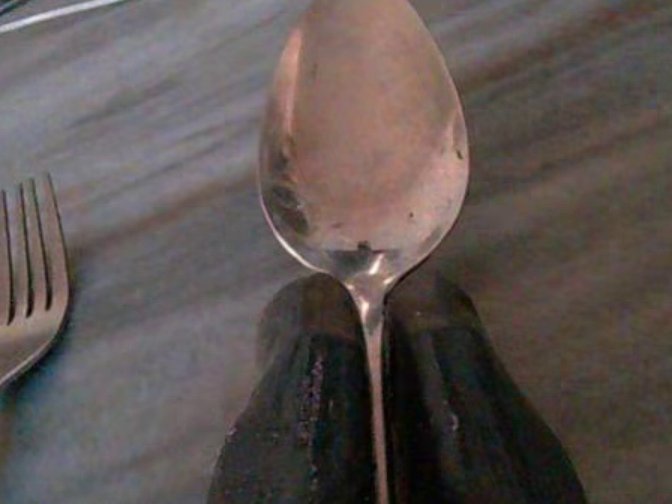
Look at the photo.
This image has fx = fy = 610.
distance from camera to the spoon @ (x=365, y=144): 12 cm.
closer to camera (the point at (x=312, y=437) vs the point at (x=59, y=123)): The point at (x=312, y=437).
the point at (x=69, y=191) z distance from camera: 18 cm.
distance from camera to the point at (x=548, y=87): 14 cm.
